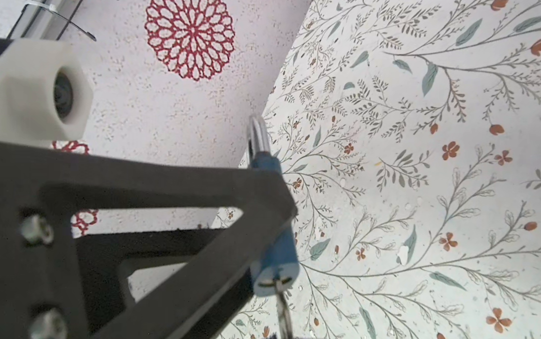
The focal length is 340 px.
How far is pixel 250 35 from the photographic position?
69.9cm

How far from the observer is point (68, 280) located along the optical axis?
3.15 inches

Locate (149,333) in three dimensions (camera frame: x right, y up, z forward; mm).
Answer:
(-26, -33, 73)

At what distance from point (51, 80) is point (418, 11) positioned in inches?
16.28

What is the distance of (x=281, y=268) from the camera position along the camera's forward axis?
0.337ft

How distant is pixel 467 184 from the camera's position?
275mm

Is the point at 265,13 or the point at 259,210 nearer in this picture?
the point at 259,210

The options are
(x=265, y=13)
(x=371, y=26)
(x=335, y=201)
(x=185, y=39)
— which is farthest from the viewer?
(x=265, y=13)

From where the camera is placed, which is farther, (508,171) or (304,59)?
(304,59)

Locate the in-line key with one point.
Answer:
(283, 317)

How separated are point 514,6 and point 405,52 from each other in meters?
0.11

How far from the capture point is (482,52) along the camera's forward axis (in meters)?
0.31

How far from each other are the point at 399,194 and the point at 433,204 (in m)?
0.04

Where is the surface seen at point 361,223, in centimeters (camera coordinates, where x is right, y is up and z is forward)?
(9.6, -5.3, 34.8)

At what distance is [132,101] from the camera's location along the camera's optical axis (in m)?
0.60

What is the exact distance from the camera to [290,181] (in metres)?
0.48

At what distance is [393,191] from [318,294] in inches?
5.05

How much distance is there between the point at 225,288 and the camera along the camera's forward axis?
3.48 inches
